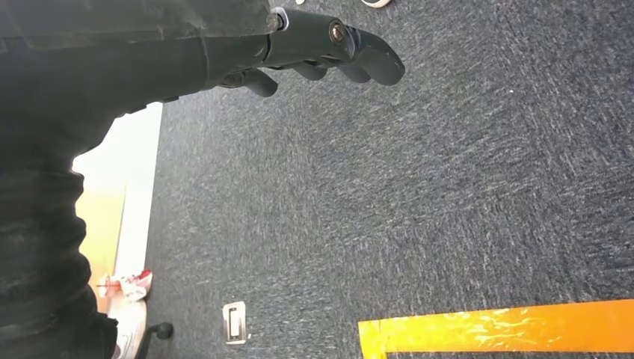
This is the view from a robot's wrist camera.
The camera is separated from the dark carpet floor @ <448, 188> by five hundred ten millimetres.
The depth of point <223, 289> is eight hundred fifty-seven millimetres.
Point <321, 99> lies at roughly seven hundred fifty-six millimetres from the camera.
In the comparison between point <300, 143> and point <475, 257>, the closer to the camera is point <475, 257>.
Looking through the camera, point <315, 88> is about seven hundred seventy-nine millimetres away.
